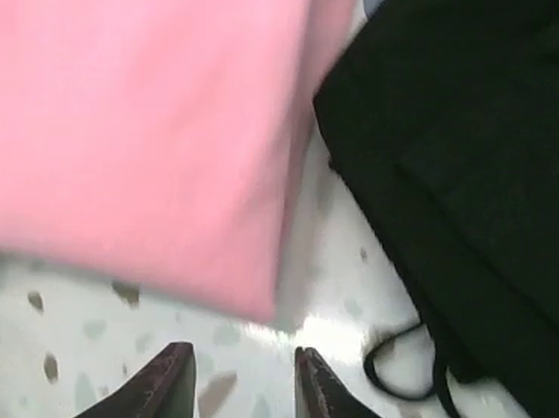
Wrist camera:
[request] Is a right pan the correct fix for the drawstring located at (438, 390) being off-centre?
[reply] yes
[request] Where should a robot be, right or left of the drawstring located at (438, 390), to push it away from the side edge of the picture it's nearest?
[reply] right
